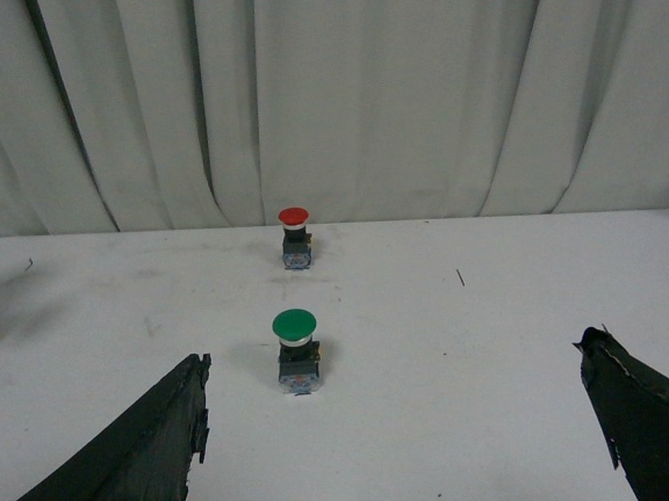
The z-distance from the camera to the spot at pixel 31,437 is 39.4 cm.
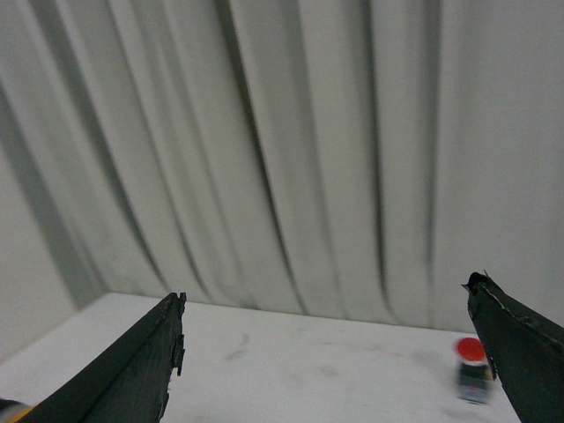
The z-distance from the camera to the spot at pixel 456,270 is 48.7 cm.
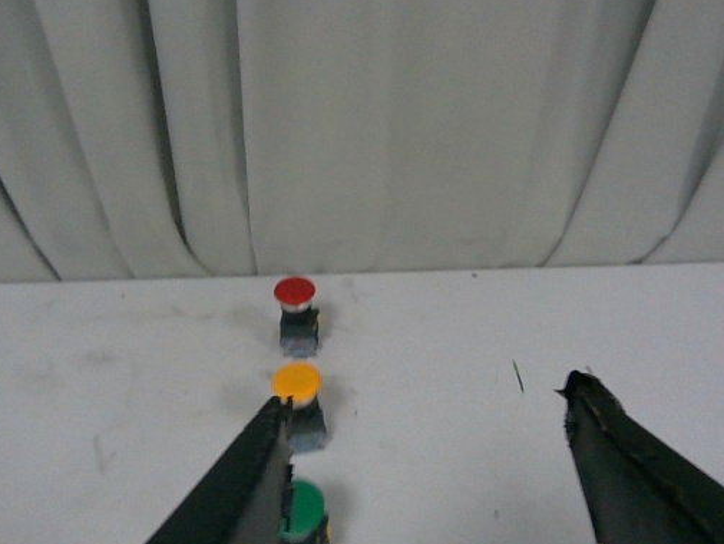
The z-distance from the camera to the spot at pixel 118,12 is 43.7 cm.
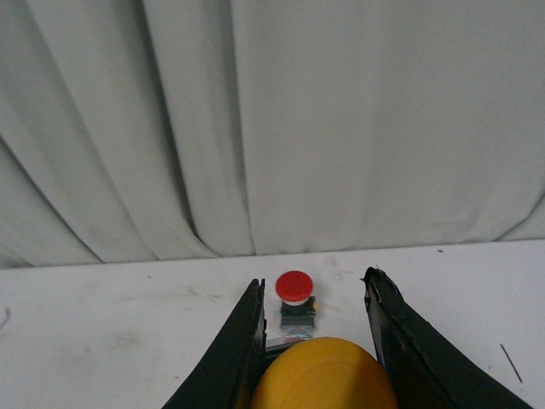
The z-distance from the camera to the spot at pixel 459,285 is 40.2 cm.
